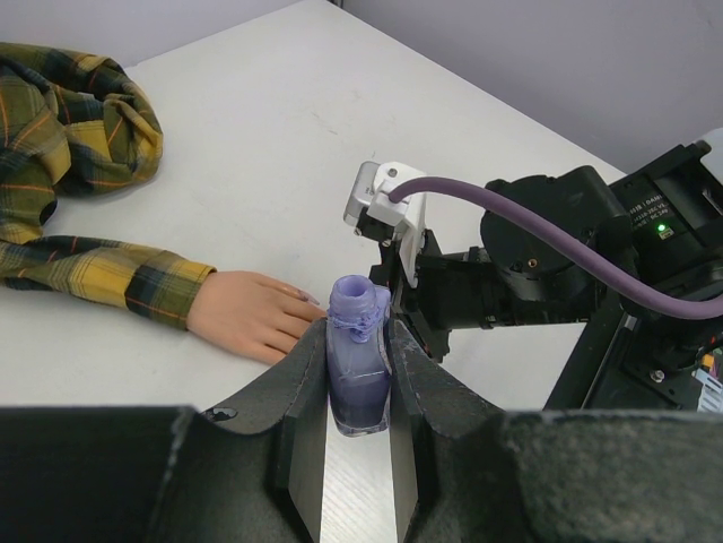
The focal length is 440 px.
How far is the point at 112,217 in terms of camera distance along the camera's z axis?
0.481 metres

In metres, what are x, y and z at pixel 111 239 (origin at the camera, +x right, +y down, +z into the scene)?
(-0.268, -0.041, 0.465)

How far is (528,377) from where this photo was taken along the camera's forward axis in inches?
18.26

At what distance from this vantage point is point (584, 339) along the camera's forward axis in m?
0.502

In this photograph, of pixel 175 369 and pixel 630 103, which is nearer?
pixel 175 369

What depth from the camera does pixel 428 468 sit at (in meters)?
0.060

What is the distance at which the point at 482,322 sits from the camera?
0.308 m

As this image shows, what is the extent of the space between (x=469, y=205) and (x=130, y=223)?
1.348ft

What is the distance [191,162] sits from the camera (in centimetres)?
54.7

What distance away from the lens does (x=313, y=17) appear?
791 millimetres

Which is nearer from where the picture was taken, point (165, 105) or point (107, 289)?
point (107, 289)

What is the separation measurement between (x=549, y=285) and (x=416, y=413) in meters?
0.176

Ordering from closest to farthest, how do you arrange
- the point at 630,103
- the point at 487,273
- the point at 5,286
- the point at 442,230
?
1. the point at 487,273
2. the point at 5,286
3. the point at 442,230
4. the point at 630,103

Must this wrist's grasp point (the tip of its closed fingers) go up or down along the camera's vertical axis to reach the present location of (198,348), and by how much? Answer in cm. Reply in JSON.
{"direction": "down", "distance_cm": 4.9}

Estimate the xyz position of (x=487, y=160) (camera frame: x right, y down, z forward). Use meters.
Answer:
(0.181, -0.173, 0.649)

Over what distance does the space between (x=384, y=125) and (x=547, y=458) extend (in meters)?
0.666

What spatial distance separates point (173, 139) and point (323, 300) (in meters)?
0.297

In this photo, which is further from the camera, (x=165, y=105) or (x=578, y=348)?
(x=165, y=105)

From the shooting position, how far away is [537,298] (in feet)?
0.806

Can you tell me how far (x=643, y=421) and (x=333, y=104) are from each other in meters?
0.685

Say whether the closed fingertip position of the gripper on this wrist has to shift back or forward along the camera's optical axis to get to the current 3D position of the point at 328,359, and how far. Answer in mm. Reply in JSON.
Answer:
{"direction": "back", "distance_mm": 26}

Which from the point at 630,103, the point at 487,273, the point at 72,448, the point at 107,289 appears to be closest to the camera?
the point at 72,448

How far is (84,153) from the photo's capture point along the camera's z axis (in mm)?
449

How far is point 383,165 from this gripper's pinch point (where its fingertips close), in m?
0.163

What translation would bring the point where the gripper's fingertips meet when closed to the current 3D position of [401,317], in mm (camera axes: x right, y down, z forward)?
(28, 10, 163)

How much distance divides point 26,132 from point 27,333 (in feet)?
0.584

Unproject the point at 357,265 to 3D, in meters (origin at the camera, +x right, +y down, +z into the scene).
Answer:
(-0.008, -0.015, 0.504)
